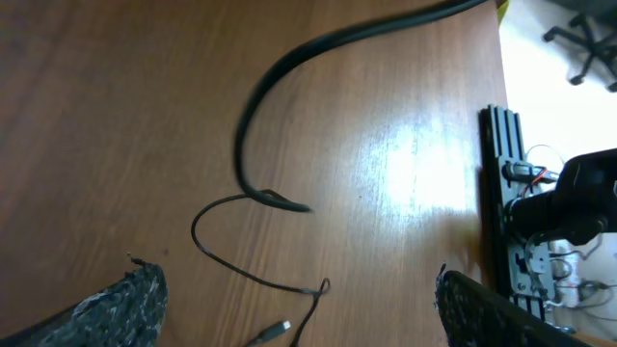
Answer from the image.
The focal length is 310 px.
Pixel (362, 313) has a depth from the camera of 374 millimetres.
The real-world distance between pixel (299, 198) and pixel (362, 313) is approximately 159 millimetres.
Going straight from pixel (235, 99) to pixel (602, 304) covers 1924 millimetres.
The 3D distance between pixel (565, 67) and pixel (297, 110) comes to 2365 millimetres.
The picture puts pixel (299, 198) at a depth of 404 millimetres.
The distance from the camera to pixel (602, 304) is 1451 millimetres.
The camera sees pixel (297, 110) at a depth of 448 millimetres.
